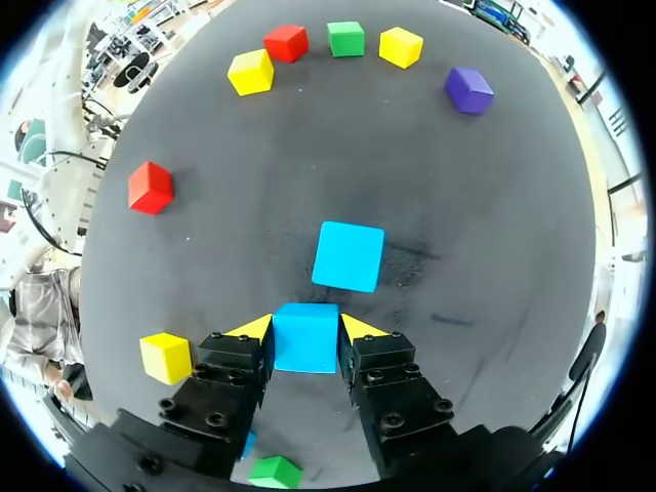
How far is pixel (x=138, y=318) from me, looking through this camera? Answer in a sentence. -> It's about 14.5 cm away.
For this image, determine the depth of the blue cube located at (x=305, y=337). Answer in a sentence. -> I'd estimate 9.0 cm.
Next, the distance between pixel (x=138, y=318) and the blue cube located at (x=305, y=337). Tell me briefly. -> Roughly 17.5 cm.
Taking depth into account, what's the distance between pixel (x=244, y=117) and pixel (x=339, y=103)? Tell me briefly. -> Somewhere around 7.9 cm.
How far away does pixel (x=395, y=87) sit from the point where this was shot? Tell me briefly. -> 13.9 cm, roughly.
Of pixel (x=244, y=117) and pixel (x=290, y=249), which sits deeper in the scene? Answer in a sentence. -> It's pixel (x=244, y=117).
